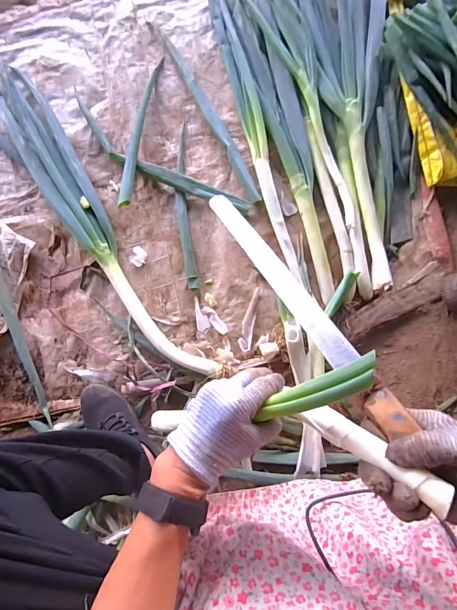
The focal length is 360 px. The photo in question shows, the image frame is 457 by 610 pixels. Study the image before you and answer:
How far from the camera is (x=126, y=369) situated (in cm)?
68.3

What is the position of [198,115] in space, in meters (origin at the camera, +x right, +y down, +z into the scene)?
(-0.073, -0.418, 0.831)

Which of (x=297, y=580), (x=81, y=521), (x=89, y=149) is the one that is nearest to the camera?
(x=297, y=580)

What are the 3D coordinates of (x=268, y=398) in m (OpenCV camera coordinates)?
(0.035, 0.085, 0.319)

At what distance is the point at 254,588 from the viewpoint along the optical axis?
304mm

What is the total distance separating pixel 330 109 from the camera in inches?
31.18

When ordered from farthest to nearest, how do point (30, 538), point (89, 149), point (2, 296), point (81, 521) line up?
point (89, 149), point (2, 296), point (81, 521), point (30, 538)

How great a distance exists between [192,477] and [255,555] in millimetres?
114

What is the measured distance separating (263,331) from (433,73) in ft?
1.949

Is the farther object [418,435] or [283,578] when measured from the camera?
[283,578]

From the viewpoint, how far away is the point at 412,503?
262mm

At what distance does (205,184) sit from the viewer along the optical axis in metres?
0.774

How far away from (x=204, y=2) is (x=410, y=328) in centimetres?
86.4

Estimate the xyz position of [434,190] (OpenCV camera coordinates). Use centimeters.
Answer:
(40.7, -22.3, 78.0)

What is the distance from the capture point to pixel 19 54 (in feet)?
2.836

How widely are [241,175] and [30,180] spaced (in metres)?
0.472

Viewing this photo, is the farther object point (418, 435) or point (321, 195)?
point (321, 195)

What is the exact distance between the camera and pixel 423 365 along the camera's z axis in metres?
0.708

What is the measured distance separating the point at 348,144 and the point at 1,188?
2.478 feet

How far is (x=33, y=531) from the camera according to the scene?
0.276 metres

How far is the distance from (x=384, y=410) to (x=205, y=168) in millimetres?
640

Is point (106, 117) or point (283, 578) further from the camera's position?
point (106, 117)

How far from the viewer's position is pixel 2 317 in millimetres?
727
